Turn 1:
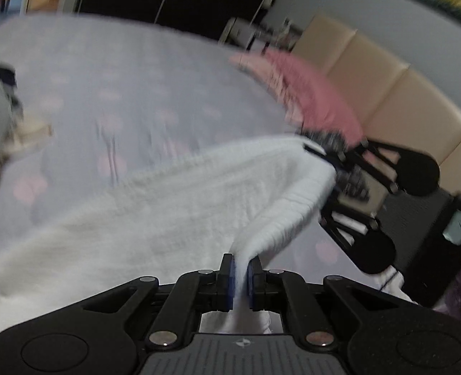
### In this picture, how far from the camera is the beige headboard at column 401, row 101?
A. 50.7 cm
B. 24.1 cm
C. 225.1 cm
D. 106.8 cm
D

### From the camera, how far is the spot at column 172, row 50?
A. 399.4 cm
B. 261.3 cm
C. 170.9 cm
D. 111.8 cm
D

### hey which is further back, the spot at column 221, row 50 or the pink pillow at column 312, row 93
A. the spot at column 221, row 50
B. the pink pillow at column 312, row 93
A

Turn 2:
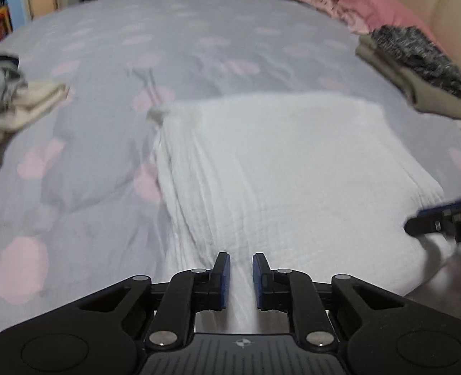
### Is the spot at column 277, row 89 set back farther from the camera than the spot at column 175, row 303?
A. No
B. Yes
B

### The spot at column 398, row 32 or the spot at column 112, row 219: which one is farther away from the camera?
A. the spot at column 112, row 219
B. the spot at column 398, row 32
B

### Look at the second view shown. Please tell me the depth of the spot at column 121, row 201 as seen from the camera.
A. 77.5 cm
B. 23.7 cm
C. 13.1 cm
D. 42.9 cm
B

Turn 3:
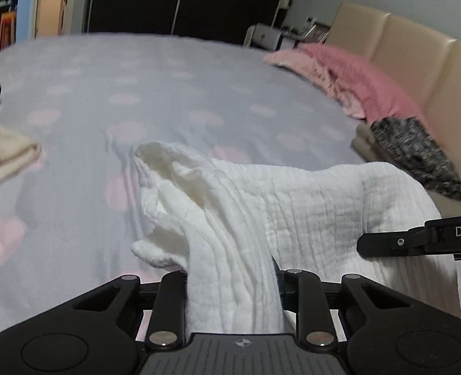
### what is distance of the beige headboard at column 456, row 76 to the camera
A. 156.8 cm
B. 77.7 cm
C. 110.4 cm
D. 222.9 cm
B

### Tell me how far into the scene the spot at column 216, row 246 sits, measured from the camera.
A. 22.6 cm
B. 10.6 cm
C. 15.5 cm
B

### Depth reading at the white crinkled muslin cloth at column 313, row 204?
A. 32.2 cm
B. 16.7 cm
B

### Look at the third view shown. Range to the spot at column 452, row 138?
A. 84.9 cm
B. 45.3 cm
A

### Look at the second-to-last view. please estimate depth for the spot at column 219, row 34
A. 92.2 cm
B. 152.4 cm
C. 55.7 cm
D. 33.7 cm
C

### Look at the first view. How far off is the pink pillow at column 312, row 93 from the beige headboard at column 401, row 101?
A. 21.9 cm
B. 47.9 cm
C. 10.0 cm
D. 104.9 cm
B

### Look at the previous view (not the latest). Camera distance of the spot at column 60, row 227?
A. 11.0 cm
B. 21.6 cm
B

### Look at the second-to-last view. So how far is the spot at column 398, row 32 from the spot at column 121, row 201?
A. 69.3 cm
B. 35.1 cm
A

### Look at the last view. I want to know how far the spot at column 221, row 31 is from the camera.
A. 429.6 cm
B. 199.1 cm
B

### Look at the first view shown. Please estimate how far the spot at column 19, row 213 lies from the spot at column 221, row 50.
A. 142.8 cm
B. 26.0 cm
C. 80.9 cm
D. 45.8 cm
A

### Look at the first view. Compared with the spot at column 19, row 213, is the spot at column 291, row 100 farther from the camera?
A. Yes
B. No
A

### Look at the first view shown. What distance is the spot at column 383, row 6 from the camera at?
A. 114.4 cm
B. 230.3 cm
A

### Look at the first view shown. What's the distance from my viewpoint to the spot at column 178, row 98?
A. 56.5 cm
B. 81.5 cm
B

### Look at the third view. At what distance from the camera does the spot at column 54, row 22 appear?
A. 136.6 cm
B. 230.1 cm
B

